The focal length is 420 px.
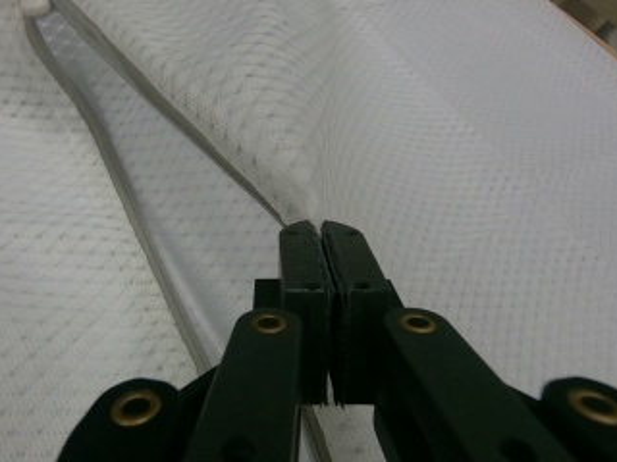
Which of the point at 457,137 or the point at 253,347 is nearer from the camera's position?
the point at 253,347

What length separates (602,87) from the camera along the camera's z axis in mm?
332

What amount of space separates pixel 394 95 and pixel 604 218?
139 mm

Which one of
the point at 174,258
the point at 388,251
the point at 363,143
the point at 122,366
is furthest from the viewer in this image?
the point at 363,143

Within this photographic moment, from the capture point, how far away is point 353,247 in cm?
9.5

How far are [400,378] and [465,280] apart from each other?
0.483ft

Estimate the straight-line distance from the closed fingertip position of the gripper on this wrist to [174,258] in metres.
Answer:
0.078

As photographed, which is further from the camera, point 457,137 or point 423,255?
point 457,137

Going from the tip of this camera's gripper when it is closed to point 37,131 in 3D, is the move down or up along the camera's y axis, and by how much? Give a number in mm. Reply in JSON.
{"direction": "up", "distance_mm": 51}

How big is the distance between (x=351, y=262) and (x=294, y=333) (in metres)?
0.025

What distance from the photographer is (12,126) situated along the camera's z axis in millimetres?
175

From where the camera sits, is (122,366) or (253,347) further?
(122,366)

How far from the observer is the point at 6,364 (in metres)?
0.130

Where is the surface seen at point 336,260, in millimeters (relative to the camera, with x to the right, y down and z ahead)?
(6, 6, 90)

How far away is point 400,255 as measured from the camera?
0.197 m

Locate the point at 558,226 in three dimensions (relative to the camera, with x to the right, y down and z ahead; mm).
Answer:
(135, -3, 235)

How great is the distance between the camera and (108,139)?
185mm

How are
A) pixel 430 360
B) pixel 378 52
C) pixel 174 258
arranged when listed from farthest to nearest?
pixel 378 52 → pixel 174 258 → pixel 430 360

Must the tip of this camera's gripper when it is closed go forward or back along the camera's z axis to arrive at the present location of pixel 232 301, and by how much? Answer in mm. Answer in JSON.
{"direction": "forward", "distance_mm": 48}

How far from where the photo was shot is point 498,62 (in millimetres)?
312

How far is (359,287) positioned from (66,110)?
173 mm

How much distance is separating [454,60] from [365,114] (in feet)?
0.335

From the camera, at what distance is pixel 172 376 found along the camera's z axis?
0.462ft

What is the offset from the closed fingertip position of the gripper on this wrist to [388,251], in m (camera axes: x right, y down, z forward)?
(0.035, 0.003, 0.084)

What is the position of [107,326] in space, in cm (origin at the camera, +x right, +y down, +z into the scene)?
(-7.3, 3.4, 14.6)

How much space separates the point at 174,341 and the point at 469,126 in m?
0.213

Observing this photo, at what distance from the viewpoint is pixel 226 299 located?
0.161m
